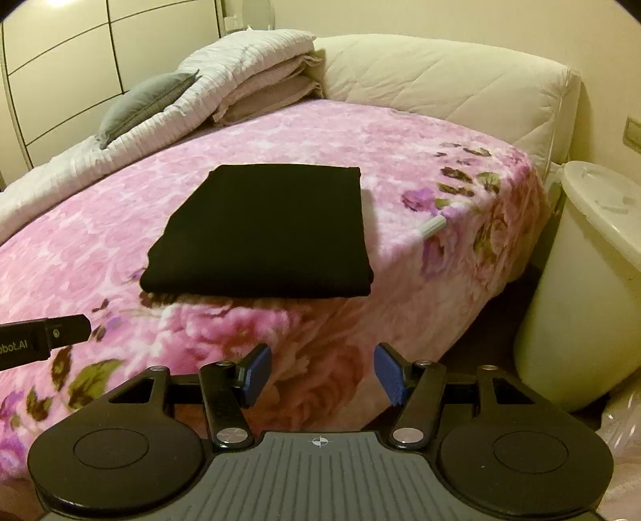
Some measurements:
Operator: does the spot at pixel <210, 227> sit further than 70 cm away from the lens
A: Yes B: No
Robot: B: No
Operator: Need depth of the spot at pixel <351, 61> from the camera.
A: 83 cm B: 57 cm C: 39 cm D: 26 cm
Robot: A: 83 cm
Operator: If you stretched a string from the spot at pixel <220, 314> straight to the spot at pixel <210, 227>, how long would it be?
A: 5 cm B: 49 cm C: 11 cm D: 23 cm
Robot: C: 11 cm
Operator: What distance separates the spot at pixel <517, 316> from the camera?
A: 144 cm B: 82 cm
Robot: B: 82 cm
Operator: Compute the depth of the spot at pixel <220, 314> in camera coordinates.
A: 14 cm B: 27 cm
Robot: B: 27 cm
